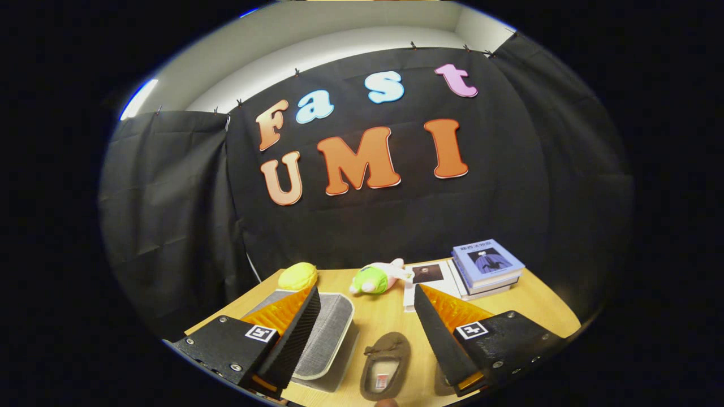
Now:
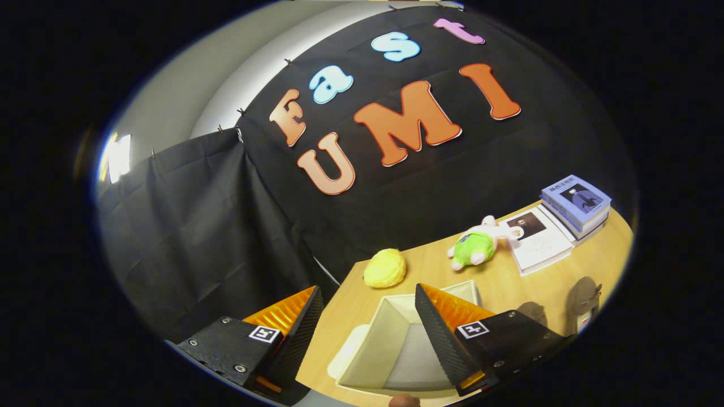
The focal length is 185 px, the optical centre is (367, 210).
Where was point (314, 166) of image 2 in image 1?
[272, 175]
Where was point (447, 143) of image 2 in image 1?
[384, 188]
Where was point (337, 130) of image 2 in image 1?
[301, 151]
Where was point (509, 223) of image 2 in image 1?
[414, 268]
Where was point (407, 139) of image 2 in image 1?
[352, 177]
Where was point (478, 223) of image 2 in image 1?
[388, 262]
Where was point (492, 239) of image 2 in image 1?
[387, 276]
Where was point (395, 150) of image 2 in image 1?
[339, 182]
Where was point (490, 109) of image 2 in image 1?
[435, 167]
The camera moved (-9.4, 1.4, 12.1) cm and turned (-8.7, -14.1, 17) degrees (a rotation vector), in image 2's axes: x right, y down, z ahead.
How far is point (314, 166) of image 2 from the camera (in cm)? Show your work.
Same point in image 1: (272, 175)
Lens distortion: too large to triangulate
Estimated depth ~ 88.2 cm
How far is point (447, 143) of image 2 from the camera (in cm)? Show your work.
Same point in image 1: (384, 188)
Lens distortion: too large to triangulate
Estimated depth ~ 62.5 cm
